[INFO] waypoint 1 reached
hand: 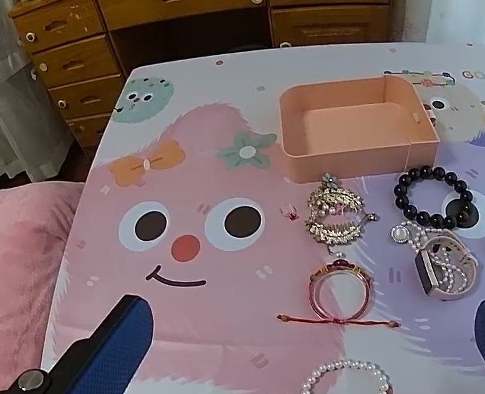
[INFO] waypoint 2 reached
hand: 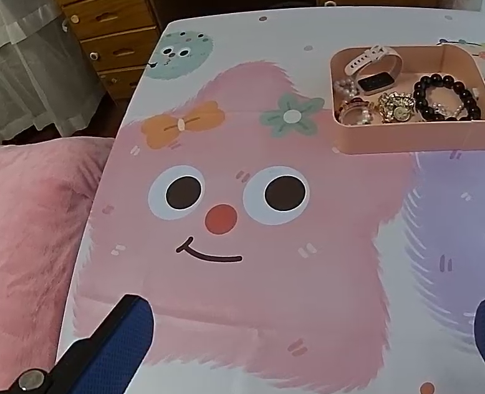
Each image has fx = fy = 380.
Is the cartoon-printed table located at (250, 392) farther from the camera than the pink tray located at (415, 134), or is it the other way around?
The pink tray
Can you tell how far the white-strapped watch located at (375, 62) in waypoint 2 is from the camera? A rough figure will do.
0.40 metres
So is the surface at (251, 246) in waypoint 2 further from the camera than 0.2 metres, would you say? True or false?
True
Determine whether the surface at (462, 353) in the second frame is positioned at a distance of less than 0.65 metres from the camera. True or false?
True
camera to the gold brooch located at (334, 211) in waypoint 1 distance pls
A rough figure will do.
0.41 metres
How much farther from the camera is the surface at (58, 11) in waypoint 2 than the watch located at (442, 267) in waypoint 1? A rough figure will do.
0.82 metres
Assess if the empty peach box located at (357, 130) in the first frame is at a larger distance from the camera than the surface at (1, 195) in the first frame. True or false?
False
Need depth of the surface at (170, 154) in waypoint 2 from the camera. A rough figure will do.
0.46 metres
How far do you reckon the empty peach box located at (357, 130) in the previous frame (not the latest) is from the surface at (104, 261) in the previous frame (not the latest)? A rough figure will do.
0.36 metres
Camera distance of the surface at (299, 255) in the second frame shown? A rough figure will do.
0.36 metres
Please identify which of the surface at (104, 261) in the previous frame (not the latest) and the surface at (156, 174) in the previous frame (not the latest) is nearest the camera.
The surface at (104, 261) in the previous frame (not the latest)
